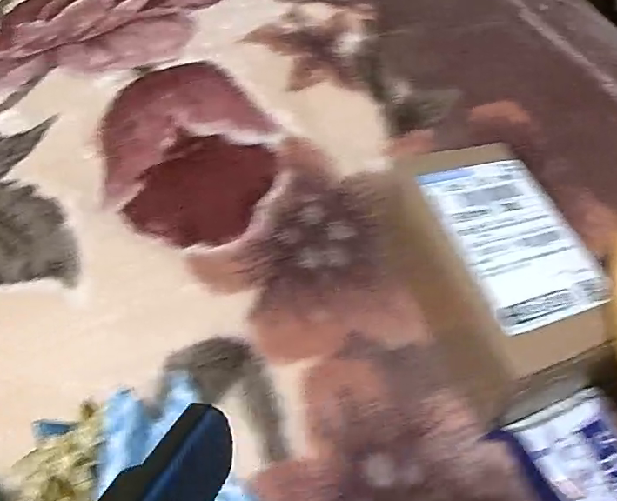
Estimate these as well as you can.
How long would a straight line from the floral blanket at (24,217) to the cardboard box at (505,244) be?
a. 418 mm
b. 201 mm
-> a.
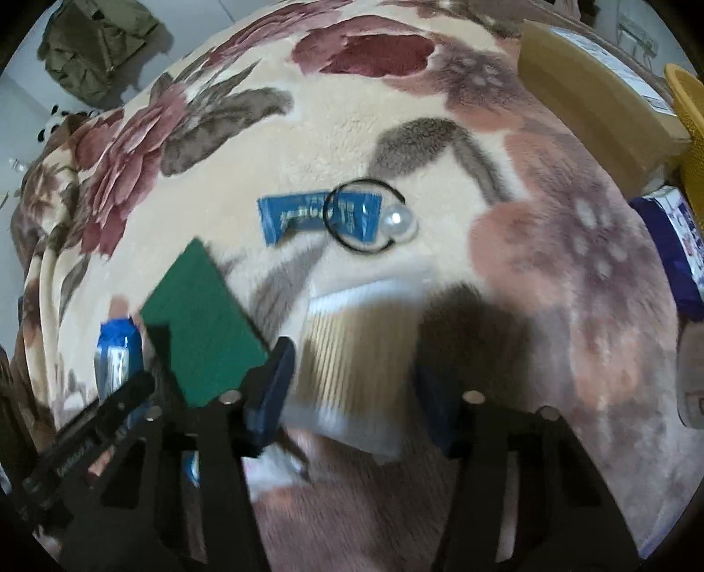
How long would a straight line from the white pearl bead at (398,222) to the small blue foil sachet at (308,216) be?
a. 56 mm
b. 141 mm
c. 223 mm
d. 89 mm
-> a.
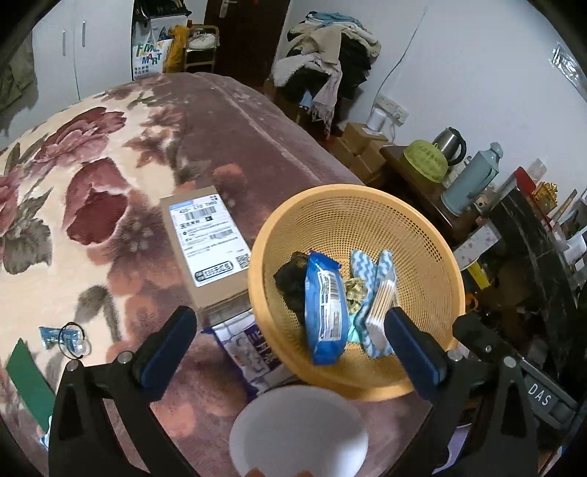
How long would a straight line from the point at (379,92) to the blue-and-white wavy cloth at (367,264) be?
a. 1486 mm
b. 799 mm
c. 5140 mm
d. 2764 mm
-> a.
